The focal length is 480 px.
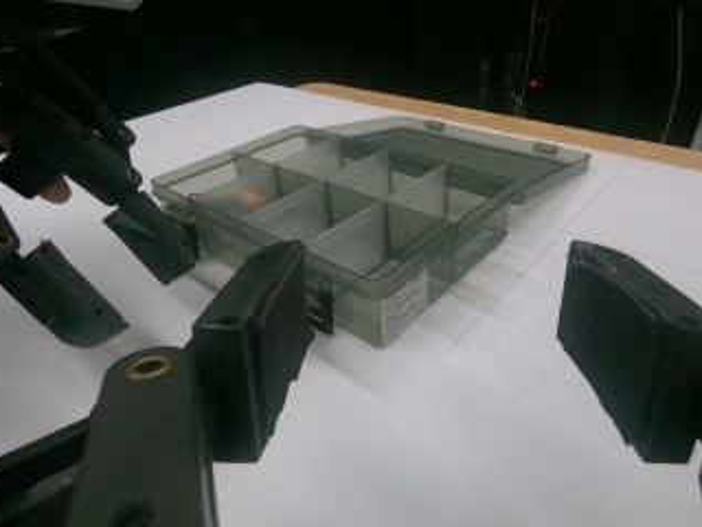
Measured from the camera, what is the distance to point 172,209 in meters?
0.308

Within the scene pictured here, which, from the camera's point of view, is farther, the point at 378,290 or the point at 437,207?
the point at 437,207

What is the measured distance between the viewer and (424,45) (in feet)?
4.668

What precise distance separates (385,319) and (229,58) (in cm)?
99.9

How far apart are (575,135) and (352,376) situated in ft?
1.280

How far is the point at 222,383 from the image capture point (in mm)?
72

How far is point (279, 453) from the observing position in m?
0.187

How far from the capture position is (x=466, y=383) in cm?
20.7

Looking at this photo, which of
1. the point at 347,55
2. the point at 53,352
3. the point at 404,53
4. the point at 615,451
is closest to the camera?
the point at 615,451

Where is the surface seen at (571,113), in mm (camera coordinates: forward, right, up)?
(1590, 768, 524)

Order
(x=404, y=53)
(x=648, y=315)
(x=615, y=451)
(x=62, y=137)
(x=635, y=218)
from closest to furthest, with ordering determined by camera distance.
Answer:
(x=648, y=315) → (x=615, y=451) → (x=62, y=137) → (x=635, y=218) → (x=404, y=53)

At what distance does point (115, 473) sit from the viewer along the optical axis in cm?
5.2

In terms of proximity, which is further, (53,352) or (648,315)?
(53,352)

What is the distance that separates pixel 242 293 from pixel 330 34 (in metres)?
1.314

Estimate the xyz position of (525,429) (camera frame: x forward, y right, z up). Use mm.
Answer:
(184, 70, -66)

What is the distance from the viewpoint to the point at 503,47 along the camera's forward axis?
166.2 centimetres

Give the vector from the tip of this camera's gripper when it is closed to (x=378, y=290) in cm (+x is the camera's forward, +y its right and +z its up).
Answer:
(9.6, -0.7, -0.5)

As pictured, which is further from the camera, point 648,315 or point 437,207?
point 437,207

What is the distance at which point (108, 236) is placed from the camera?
346 mm

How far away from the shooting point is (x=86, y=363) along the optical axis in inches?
9.48

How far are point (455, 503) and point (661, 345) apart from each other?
11.7cm

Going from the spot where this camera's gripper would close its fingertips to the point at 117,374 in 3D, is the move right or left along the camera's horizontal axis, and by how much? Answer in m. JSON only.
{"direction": "left", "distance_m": 0.052}

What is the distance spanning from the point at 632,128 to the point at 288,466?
66.82 inches

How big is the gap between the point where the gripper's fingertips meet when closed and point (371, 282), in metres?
0.097

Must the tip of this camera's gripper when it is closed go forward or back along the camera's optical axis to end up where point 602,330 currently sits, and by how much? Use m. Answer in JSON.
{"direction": "back", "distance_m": 0.025}

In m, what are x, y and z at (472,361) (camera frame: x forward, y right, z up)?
(0.217, 0.057, -0.045)

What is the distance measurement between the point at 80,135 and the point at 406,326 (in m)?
0.163
